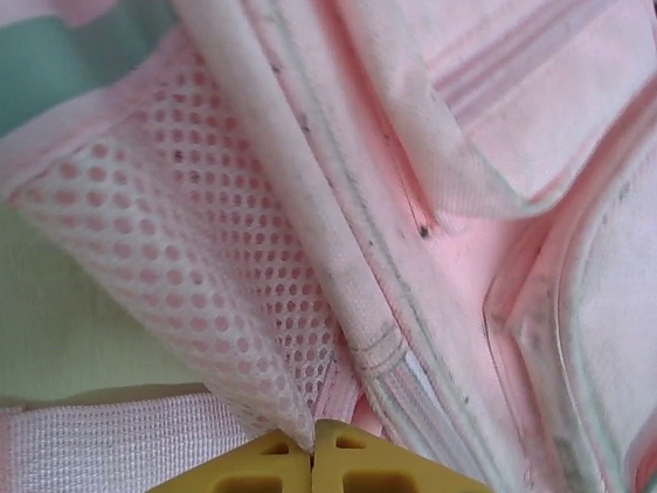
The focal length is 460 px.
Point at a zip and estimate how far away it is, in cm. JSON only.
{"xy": [472, 87], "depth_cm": 10.0}
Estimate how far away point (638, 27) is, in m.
0.125
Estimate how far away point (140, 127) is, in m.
0.073
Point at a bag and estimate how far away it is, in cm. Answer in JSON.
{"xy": [315, 189], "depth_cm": 8.1}
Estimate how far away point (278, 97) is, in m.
0.075
